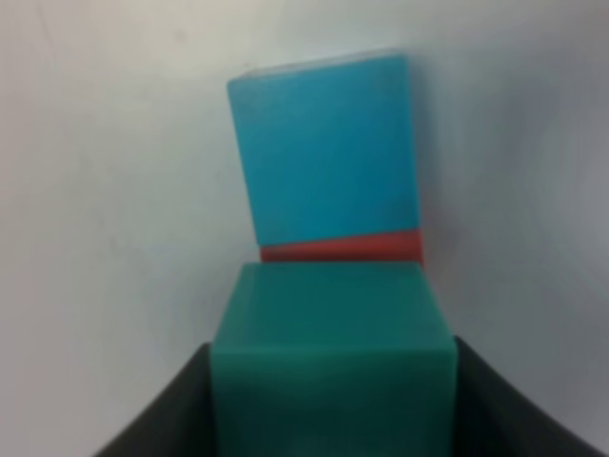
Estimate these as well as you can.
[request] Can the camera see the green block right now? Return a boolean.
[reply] True
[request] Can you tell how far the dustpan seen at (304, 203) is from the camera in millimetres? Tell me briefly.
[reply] I can't find the dustpan in this picture.
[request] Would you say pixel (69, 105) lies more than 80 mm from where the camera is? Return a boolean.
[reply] True
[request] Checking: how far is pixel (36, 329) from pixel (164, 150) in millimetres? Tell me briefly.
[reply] Around 71 mm.
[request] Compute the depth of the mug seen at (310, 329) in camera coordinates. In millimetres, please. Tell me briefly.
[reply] I don't see the mug anywhere in the frame.
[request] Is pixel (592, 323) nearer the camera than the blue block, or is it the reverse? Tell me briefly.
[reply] The blue block, I think.
